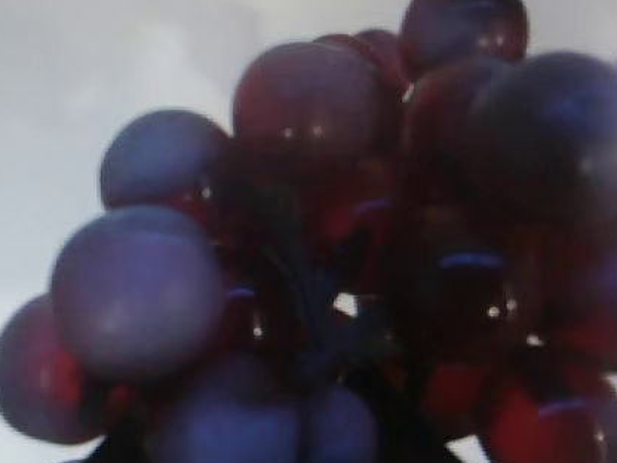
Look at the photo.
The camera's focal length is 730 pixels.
Is the surface at (x=421, y=428) or is the surface at (x=34, y=460) the farther one from the camera? Return JSON.
Answer:
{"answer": "surface at (x=34, y=460)"}
Please tell me the depth of the surface at (x=97, y=153) as seen from the camera. (in cm) Return JSON.
Answer:
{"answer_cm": 30.4}
i need the depth for the surface at (x=327, y=414)
(in cm) Return JSON.
Answer:
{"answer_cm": 8.9}
does the surface at (x=169, y=57) sit closer to the lens than the surface at (x=171, y=331) does
Return JSON.
Answer:
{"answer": false}
For the log: distance between the surface at (x=421, y=428) and the surface at (x=97, y=153) in cm? Return JSON.
Answer:
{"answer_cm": 24.3}
